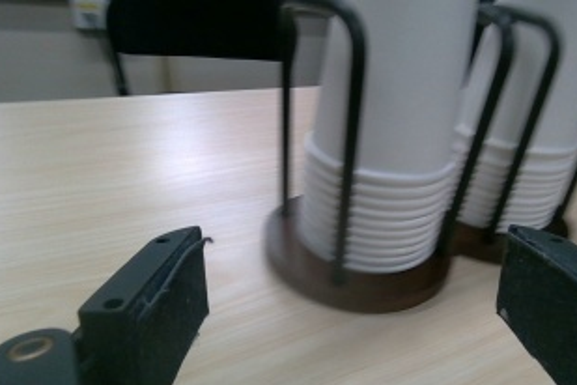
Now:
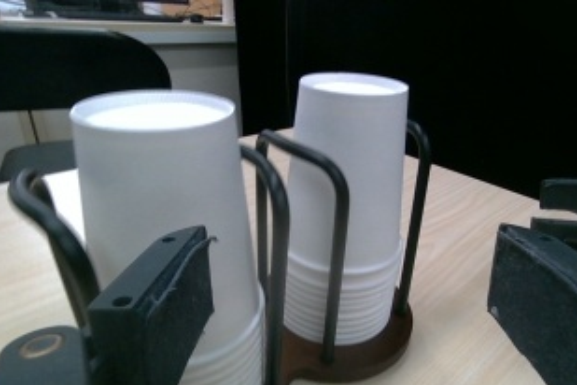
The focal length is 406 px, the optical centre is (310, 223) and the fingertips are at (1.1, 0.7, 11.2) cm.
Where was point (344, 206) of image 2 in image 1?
[552, 69]
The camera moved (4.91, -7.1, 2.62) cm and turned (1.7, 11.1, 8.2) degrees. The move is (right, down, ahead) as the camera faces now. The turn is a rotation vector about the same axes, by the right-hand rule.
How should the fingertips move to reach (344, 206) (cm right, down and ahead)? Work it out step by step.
In image 1: (552, 69)
Lens distortion: small
With the camera's turn undone = (552, 69) rotated by (-1.7, -11.1, -8.2) degrees = (433, 70)
Parallax in y = 70 − 206 = -136 px
Pixels from centre = 70 − 223 = -153 px
Depth = (focal length × move down − pixels from centre × move ahead) / parallax = (406 × (-7.1) − (-153) × 2.62) / (-136) = (-2882.6 − (-400.86)) / (-136) = -2481.74 / (-136) = 18.2 cm
Right of the camera = (x − centre x) × depth / focal length = (344 − 310) × 18.2 / 406 = 1.5 cm
Down from the camera = (y − centre y) × depth / focal length = (206 − 223) × 18.2 / 406 = -0.8 cm
Offset = (right, down, depth) − fingertips = (1.5, -0.8, 18.2) − (1.1, 0.7, 11.2) = (0.4, -1.5, 7.0) cm
Between the fingers? no
